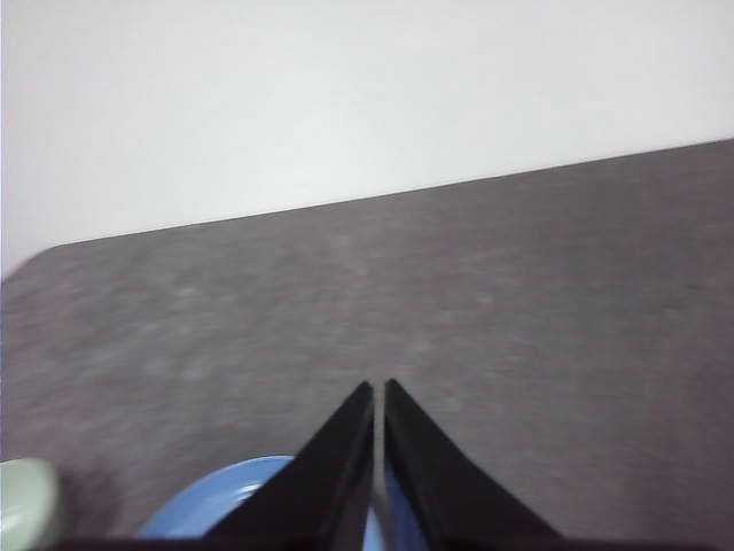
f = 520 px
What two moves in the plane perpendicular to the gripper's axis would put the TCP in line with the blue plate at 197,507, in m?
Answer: 0.14 m to the left, then 0.25 m down
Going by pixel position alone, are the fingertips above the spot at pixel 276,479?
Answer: yes
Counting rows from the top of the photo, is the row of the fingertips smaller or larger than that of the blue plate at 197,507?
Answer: smaller
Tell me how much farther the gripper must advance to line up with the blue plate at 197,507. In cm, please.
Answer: about 21 cm
